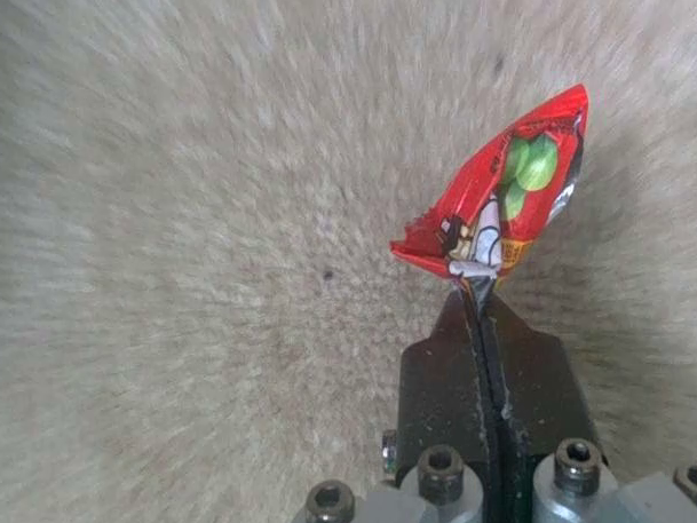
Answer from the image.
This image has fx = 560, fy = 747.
1. Along the viewing direction, how far away is point [537, 340]?
around 4.7 inches
2. depth from camera for point [482, 296]
around 5.2 inches
3. Work out whether point [626, 502] or point [546, 373] is the more distant one.
point [546, 373]
4. What's the z-distance of point [506, 252] from the camera?
around 5.0 inches
5. How far does point [612, 520] lie from the point of view of this shot?
around 3.0 inches
